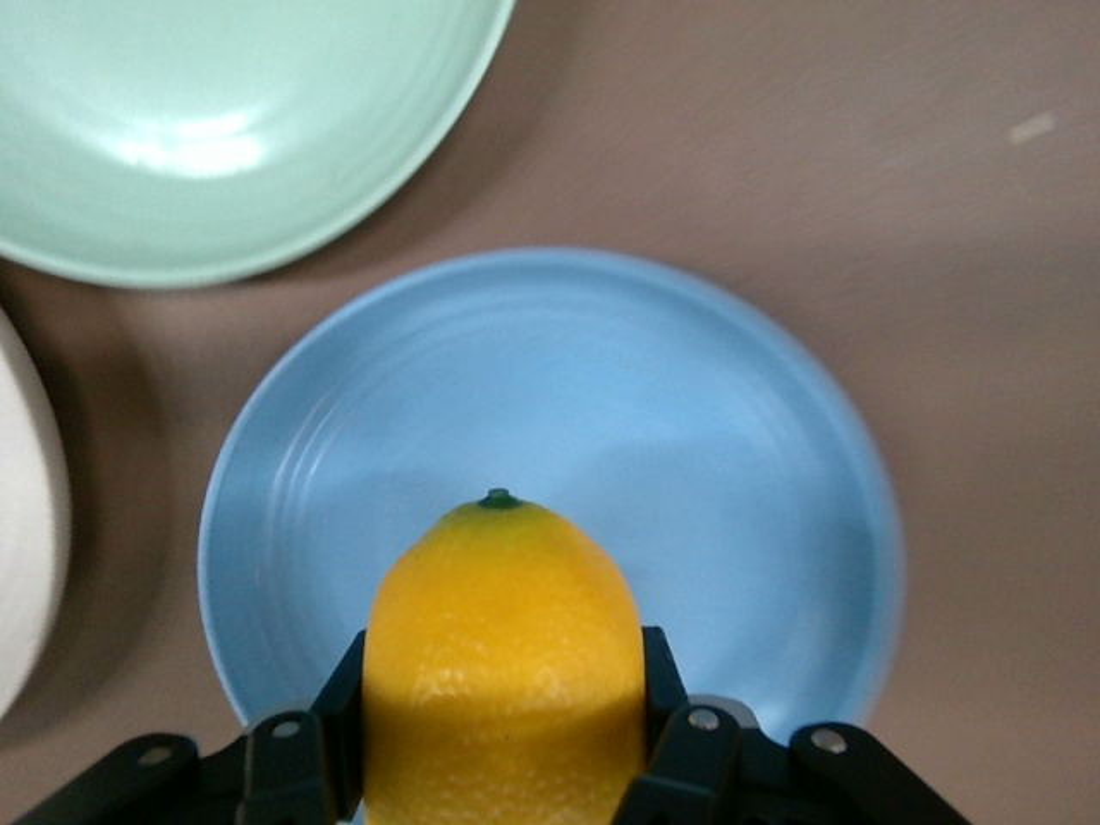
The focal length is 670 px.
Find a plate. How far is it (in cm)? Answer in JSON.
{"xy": [593, 382], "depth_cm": 18.6}
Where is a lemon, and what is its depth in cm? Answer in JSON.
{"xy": [506, 662], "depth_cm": 11.1}
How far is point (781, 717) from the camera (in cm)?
20.2
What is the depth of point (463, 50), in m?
0.16
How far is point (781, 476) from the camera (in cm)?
18.8
